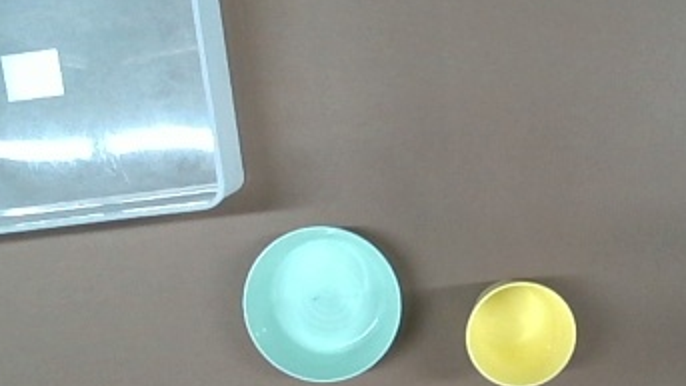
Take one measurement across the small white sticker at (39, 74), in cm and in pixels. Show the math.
True span ~ 4.5 cm
Endpoints: (5, 79), (61, 71)
Span in the image = sqrt((61 - 5)**2 + (79 - 71)**2) = 57 px
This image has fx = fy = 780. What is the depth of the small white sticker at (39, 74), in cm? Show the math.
Depth = focal length * true span / span in the image = 780 * 4.5 / 57 = 61.6 cm
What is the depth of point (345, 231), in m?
0.580
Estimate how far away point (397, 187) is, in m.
0.617
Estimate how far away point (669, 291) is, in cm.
62.3
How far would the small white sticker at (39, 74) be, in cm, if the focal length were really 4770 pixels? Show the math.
Depth = focal length * true span / span in the image = 4770 * 4.5 / 57 = 376.6 cm
